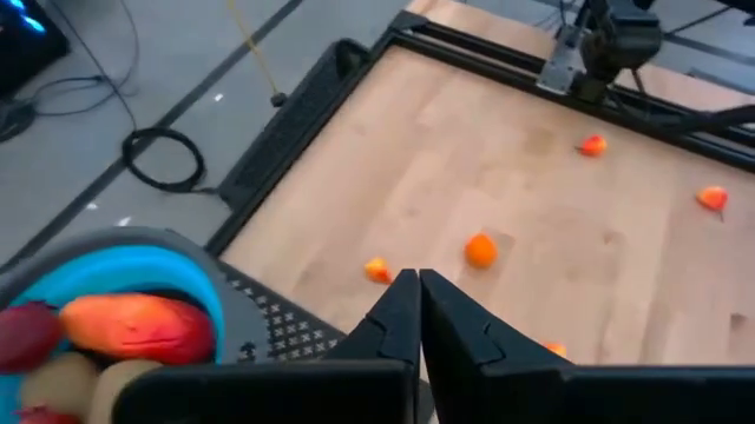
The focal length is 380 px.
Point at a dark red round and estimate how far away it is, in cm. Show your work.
Location: (24, 331)
Endpoints: (32, 302), (32, 369)
Size in the image = 369 - 302 = 67 px
True size ≈ 4.9 cm
Distance = focal length × true size / size in the image = 380 × 4.9 / 67 = 27.8 cm
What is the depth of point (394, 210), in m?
0.560
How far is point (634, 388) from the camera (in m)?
0.035
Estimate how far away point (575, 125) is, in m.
0.638
